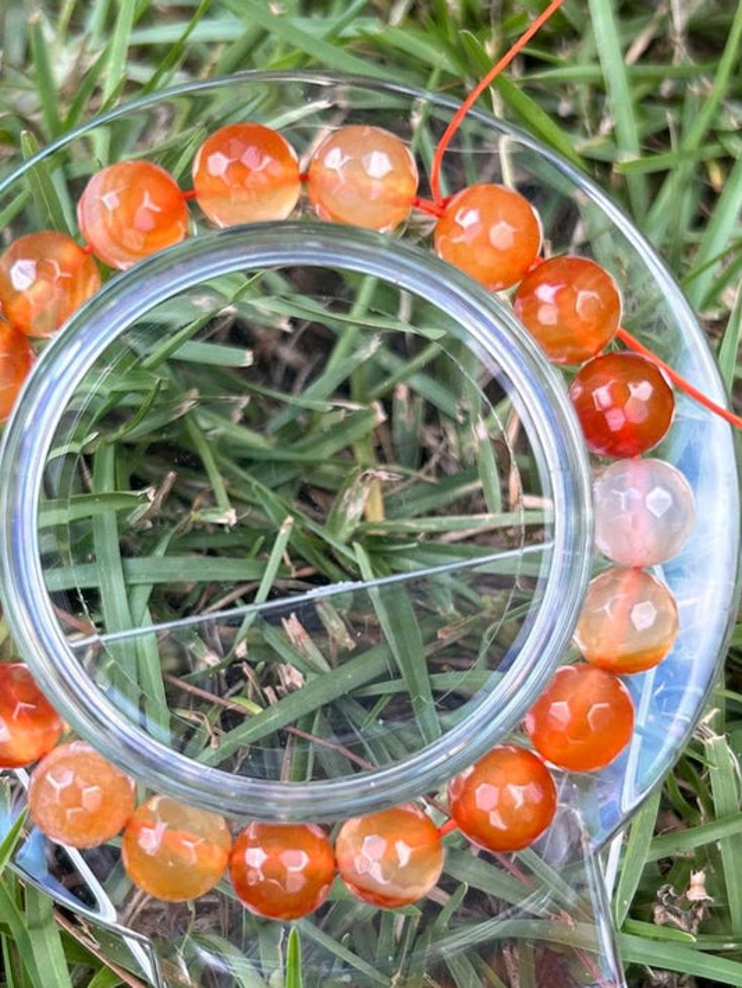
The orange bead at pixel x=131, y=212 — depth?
7.1 in
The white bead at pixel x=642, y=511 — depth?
7.1 in
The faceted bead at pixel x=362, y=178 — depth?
7.1 in
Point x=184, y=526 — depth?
7.7 in
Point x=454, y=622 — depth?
7.6 in
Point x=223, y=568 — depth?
7.6 in
